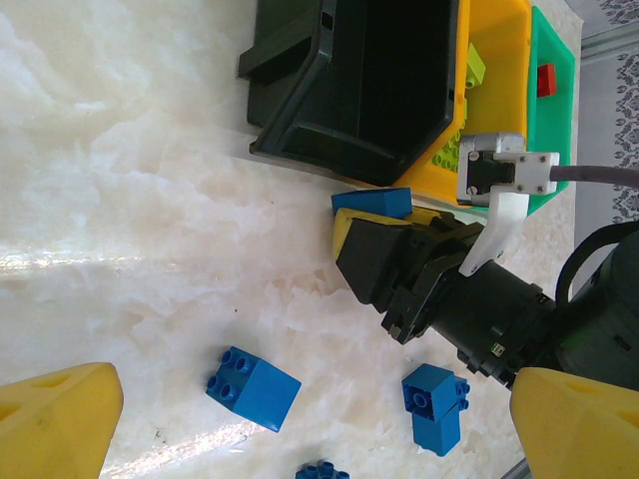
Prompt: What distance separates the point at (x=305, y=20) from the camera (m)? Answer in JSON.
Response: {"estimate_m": 0.189}

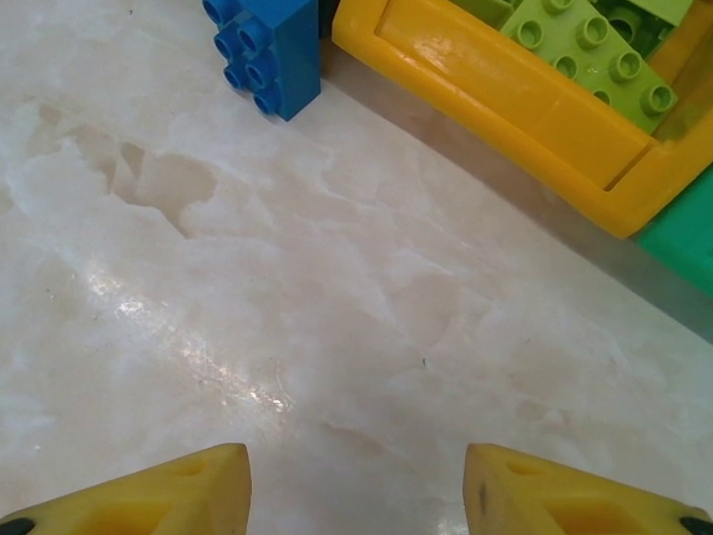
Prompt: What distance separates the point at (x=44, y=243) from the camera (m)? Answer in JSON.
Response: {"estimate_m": 0.171}

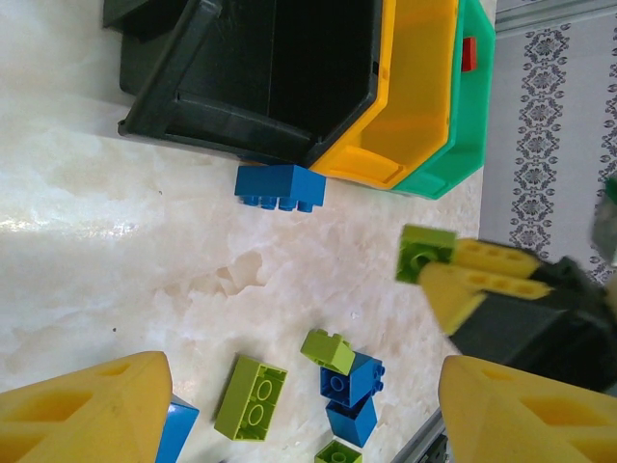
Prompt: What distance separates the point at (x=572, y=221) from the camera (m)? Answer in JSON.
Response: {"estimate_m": 0.685}

